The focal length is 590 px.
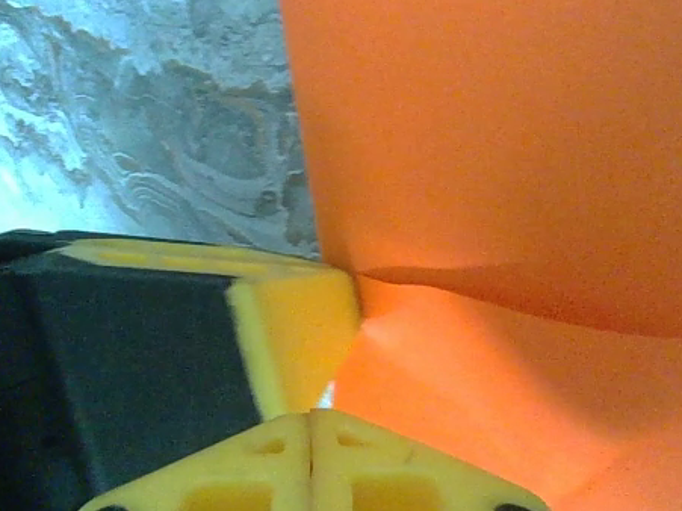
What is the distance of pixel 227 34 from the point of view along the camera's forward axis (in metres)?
0.14

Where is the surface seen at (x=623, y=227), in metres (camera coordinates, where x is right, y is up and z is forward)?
(0.046, 0.005, 0.098)

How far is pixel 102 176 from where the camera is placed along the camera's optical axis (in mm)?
201

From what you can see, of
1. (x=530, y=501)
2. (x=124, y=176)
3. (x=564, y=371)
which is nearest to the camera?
(x=530, y=501)

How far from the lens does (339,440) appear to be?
3.25 inches

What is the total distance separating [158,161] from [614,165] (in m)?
0.13

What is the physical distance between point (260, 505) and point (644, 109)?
79 mm

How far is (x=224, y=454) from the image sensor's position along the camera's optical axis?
0.08m

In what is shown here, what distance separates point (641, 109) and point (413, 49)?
0.137ft

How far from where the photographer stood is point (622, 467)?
0.362 feet

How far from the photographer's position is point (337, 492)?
2.67 inches

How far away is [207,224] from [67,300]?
0.07 metres

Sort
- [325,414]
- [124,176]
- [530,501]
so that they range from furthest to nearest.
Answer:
1. [124,176]
2. [325,414]
3. [530,501]

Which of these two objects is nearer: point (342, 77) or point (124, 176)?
point (342, 77)

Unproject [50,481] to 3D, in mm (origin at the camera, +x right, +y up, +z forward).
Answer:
(-54, -42, 108)

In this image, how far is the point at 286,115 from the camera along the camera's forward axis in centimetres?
13.8

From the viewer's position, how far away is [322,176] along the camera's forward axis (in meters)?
0.14

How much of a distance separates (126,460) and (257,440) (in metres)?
0.04

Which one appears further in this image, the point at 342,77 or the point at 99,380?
the point at 342,77

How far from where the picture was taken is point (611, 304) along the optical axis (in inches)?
4.05

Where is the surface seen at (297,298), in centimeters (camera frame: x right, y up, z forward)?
(-0.9, -0.8, 11.7)

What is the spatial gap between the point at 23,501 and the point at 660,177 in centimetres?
12.3

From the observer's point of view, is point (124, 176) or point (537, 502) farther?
point (124, 176)
